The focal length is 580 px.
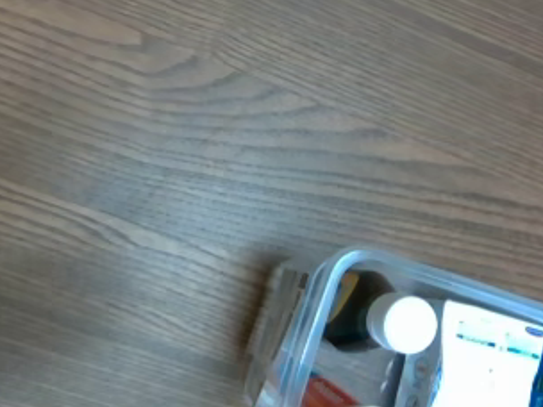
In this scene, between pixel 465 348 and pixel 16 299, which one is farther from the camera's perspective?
pixel 465 348

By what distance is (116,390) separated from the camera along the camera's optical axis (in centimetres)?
37.0

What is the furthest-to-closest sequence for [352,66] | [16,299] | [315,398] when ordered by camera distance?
[352,66] → [16,299] → [315,398]

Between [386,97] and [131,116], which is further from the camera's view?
[386,97]

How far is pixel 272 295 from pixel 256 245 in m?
0.037

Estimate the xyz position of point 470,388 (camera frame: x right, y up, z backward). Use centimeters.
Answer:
(13.0, -12.3, -40.8)

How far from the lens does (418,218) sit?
0.447m

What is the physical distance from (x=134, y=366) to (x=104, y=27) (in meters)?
0.226

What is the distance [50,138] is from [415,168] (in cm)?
26.0

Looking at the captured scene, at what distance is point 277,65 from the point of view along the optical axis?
41.4cm

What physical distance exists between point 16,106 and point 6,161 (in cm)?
3.6

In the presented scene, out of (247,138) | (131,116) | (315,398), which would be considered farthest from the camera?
(247,138)

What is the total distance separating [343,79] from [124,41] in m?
0.157

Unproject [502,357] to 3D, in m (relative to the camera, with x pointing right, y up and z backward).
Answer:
(0.152, -0.104, -0.415)

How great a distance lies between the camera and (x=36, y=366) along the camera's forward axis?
1.158ft

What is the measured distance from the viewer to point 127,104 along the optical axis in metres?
0.378

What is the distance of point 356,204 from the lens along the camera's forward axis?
16.96 inches

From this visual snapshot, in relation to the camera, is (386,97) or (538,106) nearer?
(386,97)

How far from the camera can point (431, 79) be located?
45.3 cm

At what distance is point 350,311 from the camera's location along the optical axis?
35.0 cm

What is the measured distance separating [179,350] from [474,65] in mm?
301

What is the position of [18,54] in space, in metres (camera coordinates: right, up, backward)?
(-0.162, 0.096, -0.355)

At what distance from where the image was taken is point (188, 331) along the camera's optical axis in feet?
1.270
